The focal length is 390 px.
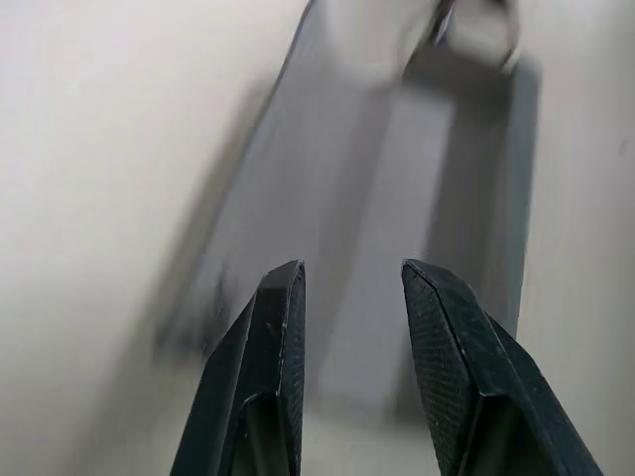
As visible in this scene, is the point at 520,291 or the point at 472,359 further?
the point at 520,291

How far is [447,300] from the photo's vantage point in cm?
7.2

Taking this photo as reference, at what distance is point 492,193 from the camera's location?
0.166 m

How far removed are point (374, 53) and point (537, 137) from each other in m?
0.089

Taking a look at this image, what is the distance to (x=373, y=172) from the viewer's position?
17.3 centimetres

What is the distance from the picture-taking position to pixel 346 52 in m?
0.200

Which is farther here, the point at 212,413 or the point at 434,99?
the point at 434,99

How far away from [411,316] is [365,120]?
11.5 cm

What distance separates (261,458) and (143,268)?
11.2cm

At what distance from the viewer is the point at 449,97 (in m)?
0.187

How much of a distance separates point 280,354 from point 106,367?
103 millimetres

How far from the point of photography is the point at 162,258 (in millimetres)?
154

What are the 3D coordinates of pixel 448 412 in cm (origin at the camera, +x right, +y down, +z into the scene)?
(2.2, 3.0, 6.7)

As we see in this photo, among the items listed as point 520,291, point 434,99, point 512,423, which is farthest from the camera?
point 434,99

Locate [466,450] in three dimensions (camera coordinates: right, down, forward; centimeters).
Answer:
(2.3, 3.3, 6.2)

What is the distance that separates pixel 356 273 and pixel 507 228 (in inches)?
2.54

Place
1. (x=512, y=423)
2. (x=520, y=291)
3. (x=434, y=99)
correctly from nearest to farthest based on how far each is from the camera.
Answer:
(x=512, y=423)
(x=520, y=291)
(x=434, y=99)

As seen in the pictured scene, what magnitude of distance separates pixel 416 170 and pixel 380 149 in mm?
19

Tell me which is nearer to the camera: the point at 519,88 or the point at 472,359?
the point at 472,359

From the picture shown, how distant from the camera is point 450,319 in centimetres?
6.8

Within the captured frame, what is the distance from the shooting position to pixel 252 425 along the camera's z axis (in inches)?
2.27

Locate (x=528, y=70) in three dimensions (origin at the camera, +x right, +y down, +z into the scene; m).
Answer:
(0.104, -0.084, 0.193)

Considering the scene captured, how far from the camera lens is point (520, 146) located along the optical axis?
17.5 centimetres
